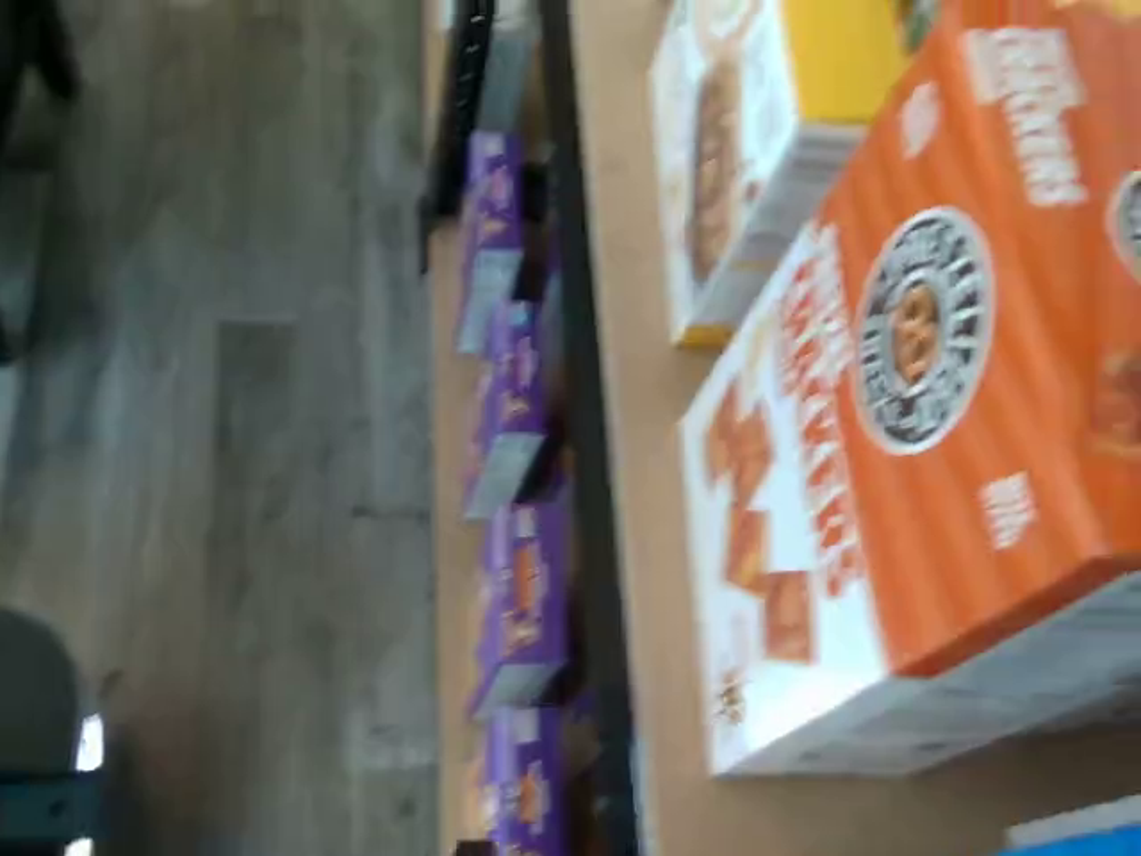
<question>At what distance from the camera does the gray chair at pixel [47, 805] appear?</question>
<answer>64.9 centimetres.</answer>
